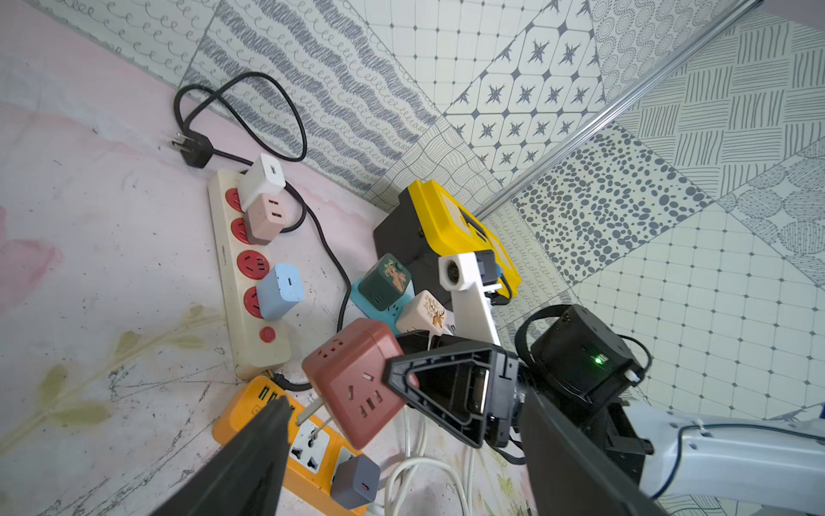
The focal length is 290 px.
Q: Would a leftward sideways sweep of the gripper, in the camera's view, be the direction that could clip the cream power strip?
A: yes
Q: Splitting the image down the middle, would the left piece hold less or more of the cream power strip than the right piece?
A: more
Q: If the cube seen at [279, 289] swapped spots with whatever lies at the centre of the frame, would the cube seen at [279, 289] head left or right?
A: right
